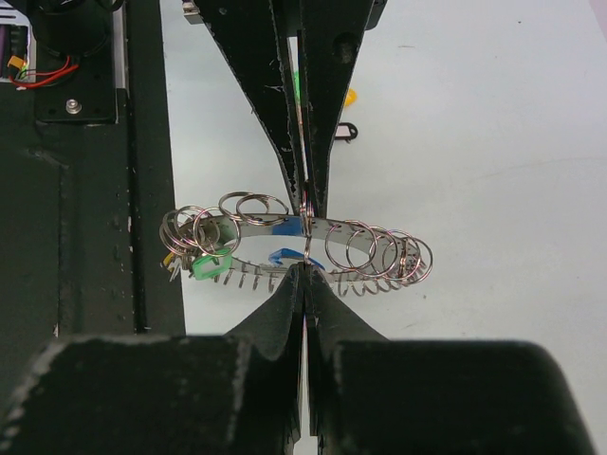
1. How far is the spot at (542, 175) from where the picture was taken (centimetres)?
Approximately 49.5 cm
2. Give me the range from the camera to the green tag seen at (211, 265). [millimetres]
Approximately 217 mm
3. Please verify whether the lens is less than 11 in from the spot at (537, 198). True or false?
False
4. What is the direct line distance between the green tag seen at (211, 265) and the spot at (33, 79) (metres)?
Approximately 0.318 m
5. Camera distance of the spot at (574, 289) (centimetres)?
Approximately 45.1 cm
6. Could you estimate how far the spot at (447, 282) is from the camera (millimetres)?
Approximately 414 mm
